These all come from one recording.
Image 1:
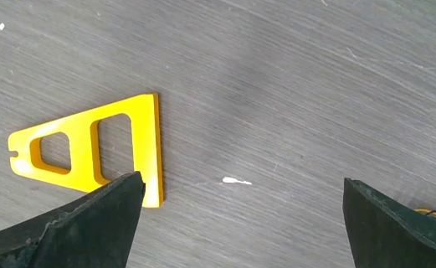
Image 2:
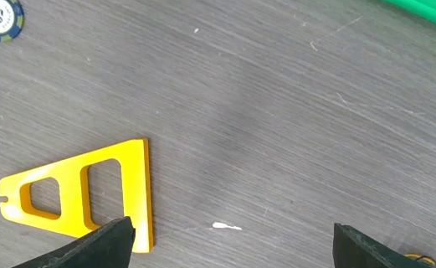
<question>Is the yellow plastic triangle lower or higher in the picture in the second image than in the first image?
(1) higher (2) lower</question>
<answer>2</answer>
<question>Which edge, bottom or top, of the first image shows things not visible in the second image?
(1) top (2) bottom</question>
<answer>2</answer>
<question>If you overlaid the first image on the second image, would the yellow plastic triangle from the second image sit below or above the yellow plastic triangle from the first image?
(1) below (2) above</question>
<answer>1</answer>
